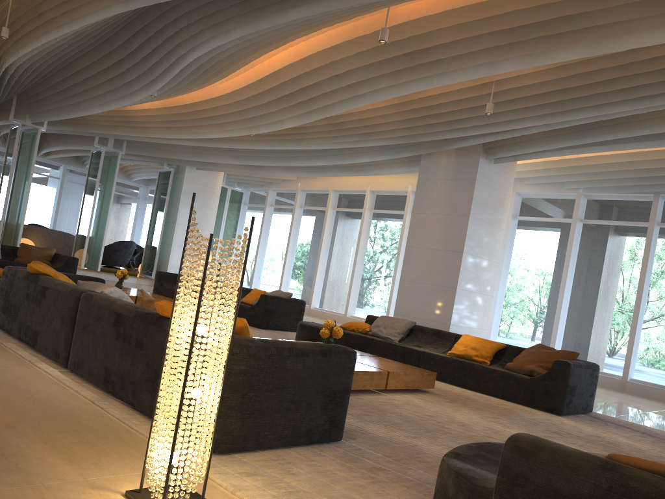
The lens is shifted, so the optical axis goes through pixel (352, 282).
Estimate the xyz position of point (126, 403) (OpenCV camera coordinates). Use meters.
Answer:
(-1.36, 0.73, 3.48)

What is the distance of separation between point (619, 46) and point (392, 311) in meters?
9.19

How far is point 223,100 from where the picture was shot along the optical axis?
1058cm

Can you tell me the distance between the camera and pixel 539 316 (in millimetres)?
11486

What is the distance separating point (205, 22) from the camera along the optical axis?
683cm

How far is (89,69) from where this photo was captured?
1029cm

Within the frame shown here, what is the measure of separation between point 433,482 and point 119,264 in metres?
17.9

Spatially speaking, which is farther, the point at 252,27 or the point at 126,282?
the point at 126,282

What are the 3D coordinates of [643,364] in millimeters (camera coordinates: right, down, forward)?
(5099, 1435, 10075)

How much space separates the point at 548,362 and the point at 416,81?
3.78 metres

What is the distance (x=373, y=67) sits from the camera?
7.43 metres

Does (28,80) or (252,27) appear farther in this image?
(28,80)

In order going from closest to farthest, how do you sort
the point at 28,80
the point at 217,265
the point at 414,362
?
the point at 217,265 < the point at 414,362 < the point at 28,80

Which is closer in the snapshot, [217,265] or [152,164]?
[217,265]

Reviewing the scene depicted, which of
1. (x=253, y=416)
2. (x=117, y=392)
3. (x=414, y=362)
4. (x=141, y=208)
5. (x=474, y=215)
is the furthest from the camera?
(x=141, y=208)

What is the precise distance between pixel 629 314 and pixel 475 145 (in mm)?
4128

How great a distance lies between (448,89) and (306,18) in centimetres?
286

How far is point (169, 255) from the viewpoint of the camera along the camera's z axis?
1632 cm

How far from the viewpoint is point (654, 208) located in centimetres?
1007

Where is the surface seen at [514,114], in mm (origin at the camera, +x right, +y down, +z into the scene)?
(2198, -2277, 7805)

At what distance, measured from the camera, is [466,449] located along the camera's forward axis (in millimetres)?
2589

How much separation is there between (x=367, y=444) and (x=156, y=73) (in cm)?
740

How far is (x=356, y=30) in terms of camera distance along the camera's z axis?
6.93m
